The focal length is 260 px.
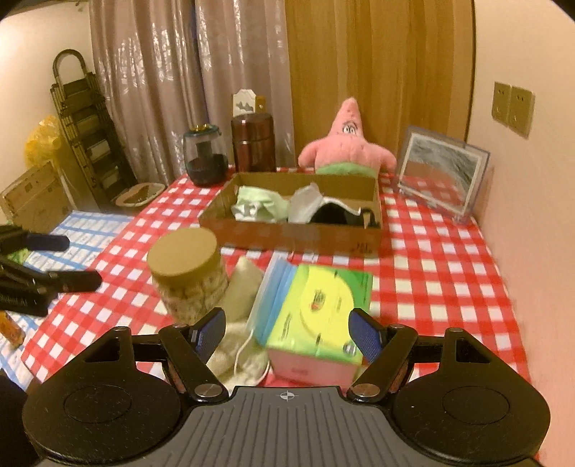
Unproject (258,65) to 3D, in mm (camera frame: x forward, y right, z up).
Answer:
(1312, -167, 1081)

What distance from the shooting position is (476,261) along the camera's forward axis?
1.384 ft

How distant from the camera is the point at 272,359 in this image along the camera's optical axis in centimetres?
26.9

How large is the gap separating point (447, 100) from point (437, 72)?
0.081m

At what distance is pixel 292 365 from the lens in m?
0.265

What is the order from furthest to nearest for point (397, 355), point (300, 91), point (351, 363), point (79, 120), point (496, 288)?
point (79, 120)
point (300, 91)
point (496, 288)
point (351, 363)
point (397, 355)

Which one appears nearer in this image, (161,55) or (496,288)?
(496,288)

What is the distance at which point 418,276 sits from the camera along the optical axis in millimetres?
413

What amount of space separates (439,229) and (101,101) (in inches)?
100.63

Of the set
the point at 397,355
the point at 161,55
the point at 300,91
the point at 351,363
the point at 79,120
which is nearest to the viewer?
the point at 397,355

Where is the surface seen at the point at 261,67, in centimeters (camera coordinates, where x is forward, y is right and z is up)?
(132.5, -15.2, 106.9)

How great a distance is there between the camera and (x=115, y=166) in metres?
1.980

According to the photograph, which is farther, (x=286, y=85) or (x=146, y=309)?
(x=286, y=85)

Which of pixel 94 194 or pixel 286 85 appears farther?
pixel 94 194

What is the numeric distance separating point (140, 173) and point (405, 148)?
7.291 feet

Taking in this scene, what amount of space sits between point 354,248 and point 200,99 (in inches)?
62.44

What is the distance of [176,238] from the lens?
1.054ft

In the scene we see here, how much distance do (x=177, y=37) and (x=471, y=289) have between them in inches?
75.97

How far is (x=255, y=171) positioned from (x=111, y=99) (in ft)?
6.527

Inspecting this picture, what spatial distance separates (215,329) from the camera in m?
0.110

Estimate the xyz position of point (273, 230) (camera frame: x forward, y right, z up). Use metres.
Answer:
(0.458, -0.023, 0.031)

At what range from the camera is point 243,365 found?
294mm

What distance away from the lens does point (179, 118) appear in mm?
1620
